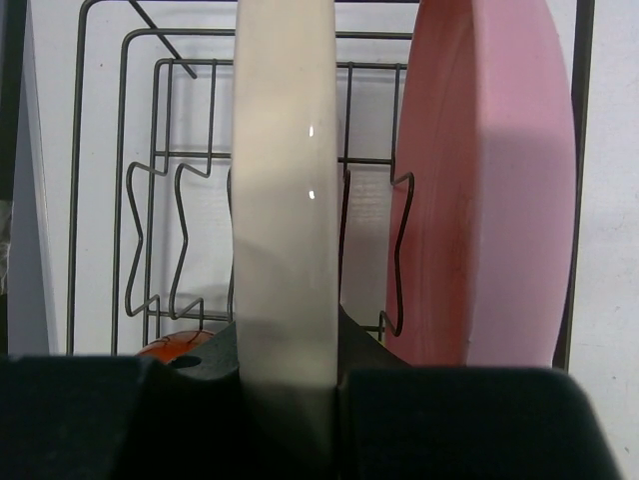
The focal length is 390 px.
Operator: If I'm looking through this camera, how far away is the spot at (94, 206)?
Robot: 0.293 metres.
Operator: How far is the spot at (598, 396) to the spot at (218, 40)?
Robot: 0.368 metres.
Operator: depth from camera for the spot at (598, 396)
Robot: 0.268 metres.
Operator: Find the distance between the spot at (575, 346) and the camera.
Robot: 0.268 metres.
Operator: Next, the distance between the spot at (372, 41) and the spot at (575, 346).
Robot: 0.255 metres.
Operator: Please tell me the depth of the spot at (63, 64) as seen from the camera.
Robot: 0.291 metres.
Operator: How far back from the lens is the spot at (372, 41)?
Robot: 0.272 metres.
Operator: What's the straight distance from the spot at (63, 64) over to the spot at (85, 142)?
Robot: 0.061 metres.
